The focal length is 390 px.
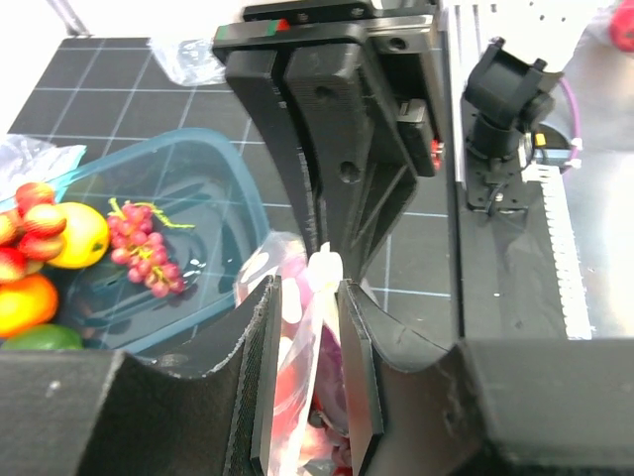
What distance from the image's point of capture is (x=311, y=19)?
128mm

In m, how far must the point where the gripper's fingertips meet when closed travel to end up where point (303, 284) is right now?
0.020

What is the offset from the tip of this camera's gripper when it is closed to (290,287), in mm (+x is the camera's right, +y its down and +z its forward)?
(-9, 2, 23)

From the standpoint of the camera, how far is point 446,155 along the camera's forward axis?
531mm

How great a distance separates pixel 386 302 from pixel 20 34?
768 mm

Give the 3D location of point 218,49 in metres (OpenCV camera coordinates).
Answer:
(-0.035, -0.068, 0.138)

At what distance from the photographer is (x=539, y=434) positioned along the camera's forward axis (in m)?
0.030

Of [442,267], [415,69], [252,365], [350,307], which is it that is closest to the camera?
[252,365]

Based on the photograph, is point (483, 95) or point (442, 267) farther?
point (442, 267)

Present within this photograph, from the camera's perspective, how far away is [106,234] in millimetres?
480

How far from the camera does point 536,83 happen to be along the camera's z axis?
1.250ft

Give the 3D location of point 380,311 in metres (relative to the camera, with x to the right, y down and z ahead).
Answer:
(0.017, 0.020, 0.107)

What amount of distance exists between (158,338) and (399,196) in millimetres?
286

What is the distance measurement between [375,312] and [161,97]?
2.114 feet

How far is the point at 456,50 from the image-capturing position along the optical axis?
0.615 meters

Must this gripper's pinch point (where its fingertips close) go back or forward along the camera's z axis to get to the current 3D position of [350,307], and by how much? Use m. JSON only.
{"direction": "back", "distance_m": 0.037}

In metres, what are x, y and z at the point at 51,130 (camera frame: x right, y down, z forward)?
(-0.433, -0.178, 0.624)

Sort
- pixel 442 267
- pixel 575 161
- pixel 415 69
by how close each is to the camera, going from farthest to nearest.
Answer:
pixel 575 161 > pixel 442 267 > pixel 415 69

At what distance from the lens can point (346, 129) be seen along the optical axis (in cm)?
13.2

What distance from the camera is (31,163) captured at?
0.570 meters

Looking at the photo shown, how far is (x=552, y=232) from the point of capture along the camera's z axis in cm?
46.0

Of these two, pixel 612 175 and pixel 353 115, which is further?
pixel 612 175

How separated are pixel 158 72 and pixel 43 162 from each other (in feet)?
0.774

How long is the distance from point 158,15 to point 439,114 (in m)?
0.757

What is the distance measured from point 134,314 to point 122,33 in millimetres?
571

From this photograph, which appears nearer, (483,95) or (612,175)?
(483,95)

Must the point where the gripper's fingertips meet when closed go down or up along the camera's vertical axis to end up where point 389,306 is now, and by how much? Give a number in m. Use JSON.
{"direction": "down", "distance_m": 0.057}
